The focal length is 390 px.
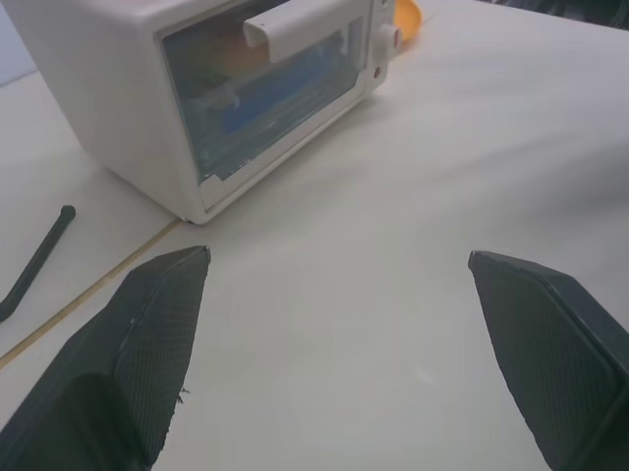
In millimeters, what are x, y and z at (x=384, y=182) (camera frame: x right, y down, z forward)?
(69, -54, 383)

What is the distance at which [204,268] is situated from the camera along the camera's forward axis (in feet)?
0.33

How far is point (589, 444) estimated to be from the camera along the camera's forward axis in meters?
0.06

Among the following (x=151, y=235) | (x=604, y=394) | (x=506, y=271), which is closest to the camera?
(x=604, y=394)

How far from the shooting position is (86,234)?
0.35 metres

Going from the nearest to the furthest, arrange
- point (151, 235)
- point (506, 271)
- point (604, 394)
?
point (604, 394), point (506, 271), point (151, 235)

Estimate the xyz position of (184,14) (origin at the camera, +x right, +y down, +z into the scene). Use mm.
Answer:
(-73, -125, 214)

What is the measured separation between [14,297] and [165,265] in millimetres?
304

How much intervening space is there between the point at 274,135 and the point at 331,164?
77 millimetres

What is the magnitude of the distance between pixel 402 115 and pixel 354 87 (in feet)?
0.26

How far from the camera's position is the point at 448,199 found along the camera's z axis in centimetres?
36.4

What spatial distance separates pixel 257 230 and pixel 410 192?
5.85 inches

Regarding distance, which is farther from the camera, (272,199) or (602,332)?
(272,199)

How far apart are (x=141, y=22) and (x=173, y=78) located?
0.04 metres

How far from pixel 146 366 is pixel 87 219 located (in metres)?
0.35

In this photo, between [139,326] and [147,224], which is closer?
[139,326]

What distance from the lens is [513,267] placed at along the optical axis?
0.08m

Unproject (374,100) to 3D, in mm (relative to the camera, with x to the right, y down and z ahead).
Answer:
(73, -168, 474)

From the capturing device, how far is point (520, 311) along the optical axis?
8.0 cm

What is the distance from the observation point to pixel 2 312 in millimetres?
291

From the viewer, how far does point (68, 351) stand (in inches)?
2.37

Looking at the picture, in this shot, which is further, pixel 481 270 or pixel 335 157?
pixel 335 157

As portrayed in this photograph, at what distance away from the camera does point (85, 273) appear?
320 mm
